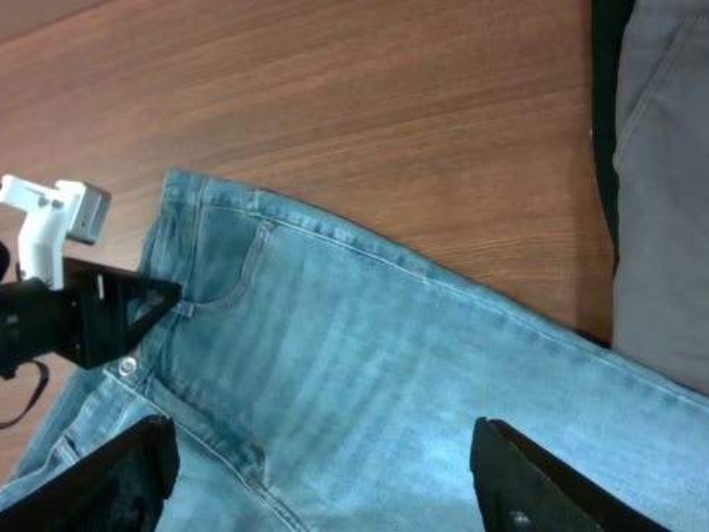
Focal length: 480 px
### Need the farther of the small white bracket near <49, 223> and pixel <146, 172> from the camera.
pixel <146, 172>

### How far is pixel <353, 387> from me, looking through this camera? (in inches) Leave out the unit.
14.9

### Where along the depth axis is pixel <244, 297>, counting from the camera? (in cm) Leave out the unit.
41.3

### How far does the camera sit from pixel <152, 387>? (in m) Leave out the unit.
0.414

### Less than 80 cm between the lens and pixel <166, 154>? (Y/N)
Y

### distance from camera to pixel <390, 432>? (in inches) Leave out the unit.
14.4

